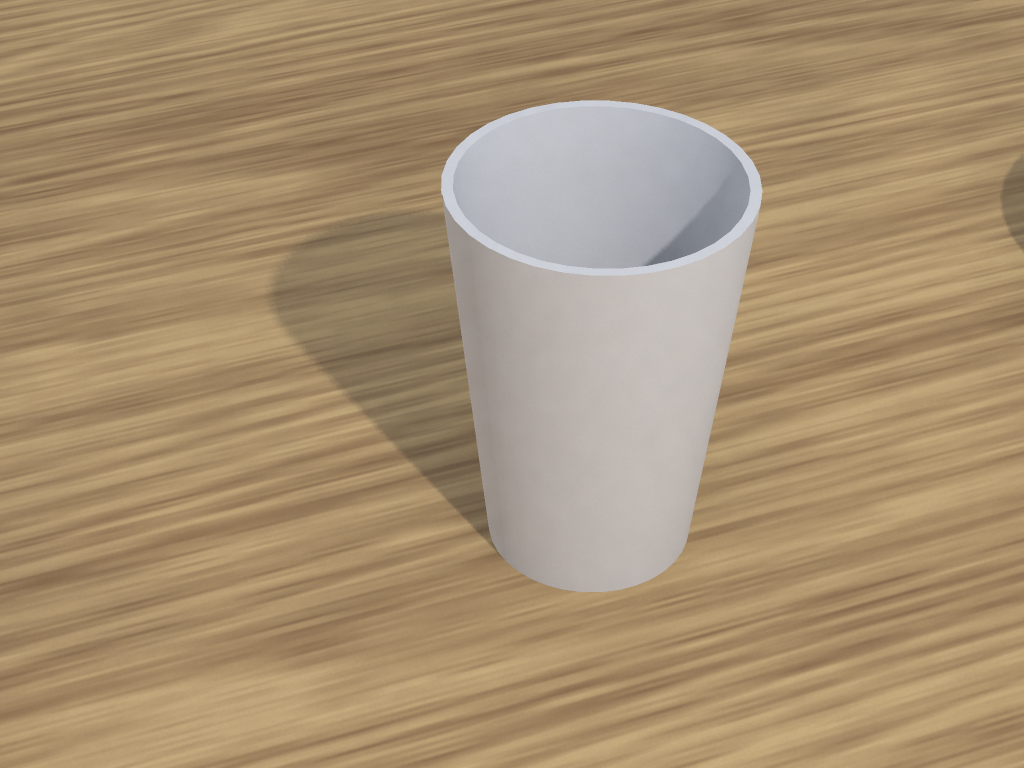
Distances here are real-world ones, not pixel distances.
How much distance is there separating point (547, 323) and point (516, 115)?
7.1 centimetres

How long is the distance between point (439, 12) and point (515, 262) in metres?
0.35

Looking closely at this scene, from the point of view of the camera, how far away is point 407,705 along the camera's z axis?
0.58m

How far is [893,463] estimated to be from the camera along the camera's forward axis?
0.66m

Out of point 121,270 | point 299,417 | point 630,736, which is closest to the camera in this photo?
point 630,736

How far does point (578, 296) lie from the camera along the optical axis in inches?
21.32

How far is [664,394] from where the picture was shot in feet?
1.87

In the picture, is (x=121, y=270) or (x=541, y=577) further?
(x=121, y=270)

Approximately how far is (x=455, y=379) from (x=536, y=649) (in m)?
0.12

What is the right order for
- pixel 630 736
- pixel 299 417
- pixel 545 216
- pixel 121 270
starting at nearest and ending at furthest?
pixel 630 736 → pixel 545 216 → pixel 299 417 → pixel 121 270

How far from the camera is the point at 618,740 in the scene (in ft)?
1.88

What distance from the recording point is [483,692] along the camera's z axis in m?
0.59

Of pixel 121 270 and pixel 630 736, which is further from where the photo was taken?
pixel 121 270

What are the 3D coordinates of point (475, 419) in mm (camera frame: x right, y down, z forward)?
(-10, 10, 604)

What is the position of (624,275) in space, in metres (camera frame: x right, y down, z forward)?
(0.027, -0.026, 0.536)

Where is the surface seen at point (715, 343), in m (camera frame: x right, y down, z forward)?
(0.052, -0.010, 0.571)

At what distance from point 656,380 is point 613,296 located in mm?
33

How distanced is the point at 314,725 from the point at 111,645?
0.207ft

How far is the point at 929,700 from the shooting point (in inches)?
23.04

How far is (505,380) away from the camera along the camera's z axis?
57.3cm

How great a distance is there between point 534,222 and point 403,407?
3.70 inches

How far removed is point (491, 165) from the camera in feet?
1.94
